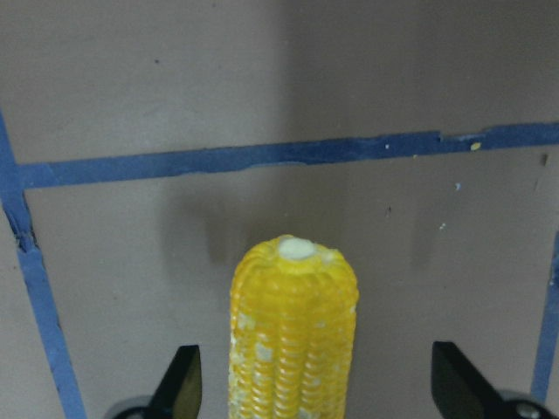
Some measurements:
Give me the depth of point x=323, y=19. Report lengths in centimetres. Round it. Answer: About 15 cm.
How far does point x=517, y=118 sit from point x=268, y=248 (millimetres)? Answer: About 117 mm.
